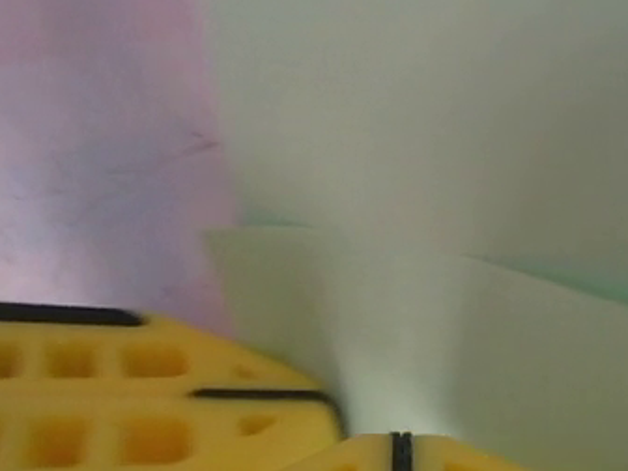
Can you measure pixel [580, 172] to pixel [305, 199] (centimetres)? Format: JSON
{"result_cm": 4.6}
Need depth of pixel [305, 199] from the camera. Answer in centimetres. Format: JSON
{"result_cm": 11.2}
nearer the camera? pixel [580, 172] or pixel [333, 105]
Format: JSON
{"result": "pixel [580, 172]"}
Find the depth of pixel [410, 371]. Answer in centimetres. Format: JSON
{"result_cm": 10.7}
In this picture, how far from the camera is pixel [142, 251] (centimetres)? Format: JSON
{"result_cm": 15.5}
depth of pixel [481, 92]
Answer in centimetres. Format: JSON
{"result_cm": 8.2}
